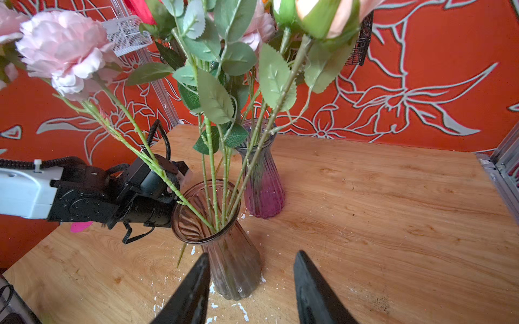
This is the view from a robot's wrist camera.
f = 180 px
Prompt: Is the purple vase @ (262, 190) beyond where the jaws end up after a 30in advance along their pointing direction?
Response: No

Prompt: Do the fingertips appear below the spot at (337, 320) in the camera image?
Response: No

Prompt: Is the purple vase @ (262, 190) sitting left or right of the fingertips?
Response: right

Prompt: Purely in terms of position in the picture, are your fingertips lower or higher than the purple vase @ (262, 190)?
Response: Lower

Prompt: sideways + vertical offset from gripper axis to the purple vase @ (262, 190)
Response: 0.7in to the right, 6.4in down

